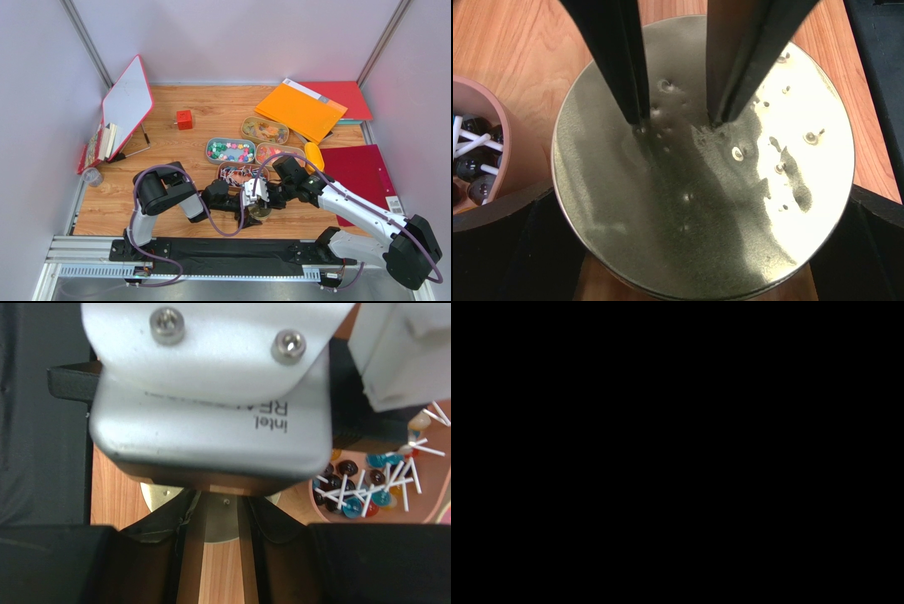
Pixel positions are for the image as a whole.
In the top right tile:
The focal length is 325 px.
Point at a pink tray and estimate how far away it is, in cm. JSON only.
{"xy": [520, 158], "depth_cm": 11.9}
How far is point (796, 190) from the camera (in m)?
0.080
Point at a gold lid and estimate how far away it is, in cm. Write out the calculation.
Pixel: (764, 188)
Edge pixels: (557, 119), (844, 207)
Apparent size = sqrt((844 - 557)^2 + (207 - 119)^2) = 300 px
Physical size ≈ 7.7 cm
Distance from the camera = focal length * physical size / apparent size = 325 * 7.7 / 300 = 8.3 cm
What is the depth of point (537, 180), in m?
0.133
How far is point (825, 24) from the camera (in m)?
0.193
